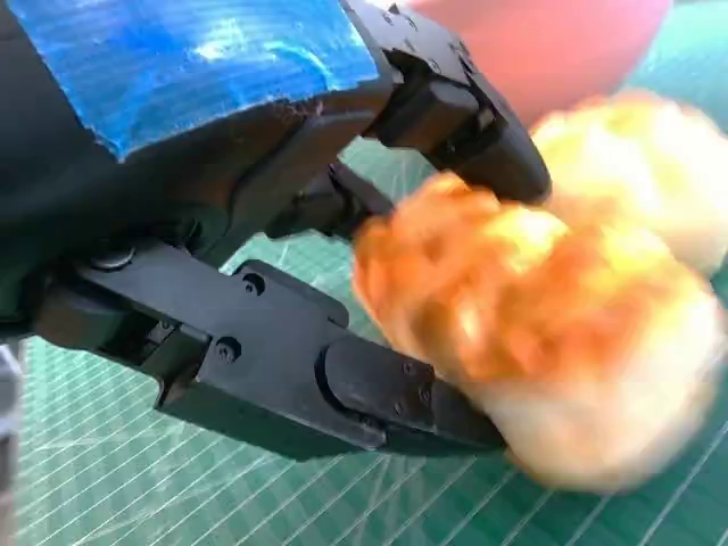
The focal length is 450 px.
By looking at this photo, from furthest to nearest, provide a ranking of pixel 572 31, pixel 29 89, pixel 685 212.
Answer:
pixel 572 31, pixel 685 212, pixel 29 89

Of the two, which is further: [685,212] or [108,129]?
[685,212]

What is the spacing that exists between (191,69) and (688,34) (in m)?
0.398

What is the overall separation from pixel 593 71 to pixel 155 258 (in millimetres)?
239

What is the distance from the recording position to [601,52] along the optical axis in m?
0.217

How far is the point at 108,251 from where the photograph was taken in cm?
6.3

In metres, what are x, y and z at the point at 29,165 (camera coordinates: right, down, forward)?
(-0.038, -0.012, 0.050)

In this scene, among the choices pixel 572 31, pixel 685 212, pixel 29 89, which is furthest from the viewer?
pixel 572 31

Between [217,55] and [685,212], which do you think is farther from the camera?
[685,212]

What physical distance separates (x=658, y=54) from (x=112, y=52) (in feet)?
1.250

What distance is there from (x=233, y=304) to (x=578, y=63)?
22.3cm

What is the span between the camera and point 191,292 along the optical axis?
69 millimetres

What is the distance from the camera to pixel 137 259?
0.065 meters

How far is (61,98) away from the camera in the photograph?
5.1 cm

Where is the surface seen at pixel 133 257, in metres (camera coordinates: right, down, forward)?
(-0.034, -0.003, 0.065)

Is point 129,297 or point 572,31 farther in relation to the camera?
point 572,31

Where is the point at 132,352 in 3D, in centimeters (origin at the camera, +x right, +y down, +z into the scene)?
(-3.8, 1.2, 7.2)

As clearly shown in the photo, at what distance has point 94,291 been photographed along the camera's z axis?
6.2 cm

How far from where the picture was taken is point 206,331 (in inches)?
2.68

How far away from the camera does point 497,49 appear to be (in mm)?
210

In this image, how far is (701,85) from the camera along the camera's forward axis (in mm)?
255
